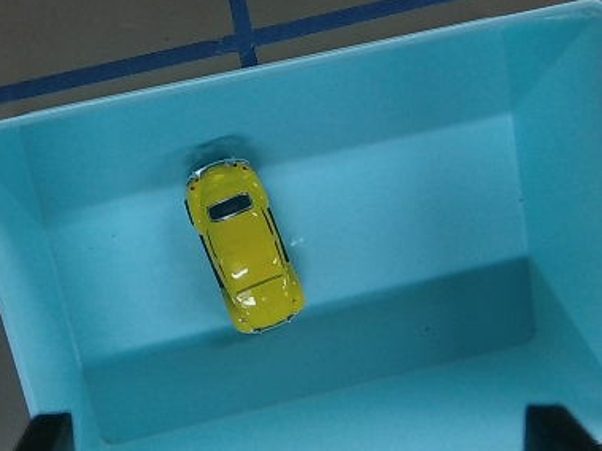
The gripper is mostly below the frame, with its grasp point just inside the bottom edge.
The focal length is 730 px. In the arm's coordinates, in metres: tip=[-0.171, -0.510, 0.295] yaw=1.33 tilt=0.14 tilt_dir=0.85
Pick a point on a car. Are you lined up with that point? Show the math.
Car: at (231, 218)
Where the gripper would land: (201, 186)
Gap right in the image ≈ 0.016 m
Gap up in the image ≈ -0.018 m
Image right, in the arm's axes = (cos(yaw), sin(yaw)) = (cos(1.33), sin(1.33)) = (0.238, 0.971)
Image up, in the arm's axes = (-sin(yaw), cos(yaw)) = (-0.971, 0.238)
Move = gap right × image right + gap up × image up = 0.016 × (0.238, 0.971) + (-0.018) × (-0.971, 0.238) = (0.021, 0.011) m
Goal = tip + move = (-0.171, -0.510) + (0.021, 0.011) = (-0.150, -0.499) m
Length of the move = √(0.021² + 0.011²) = 0.024 m
Lined up (within 0.02 m)? 0.024 ≥ 0.02, so no
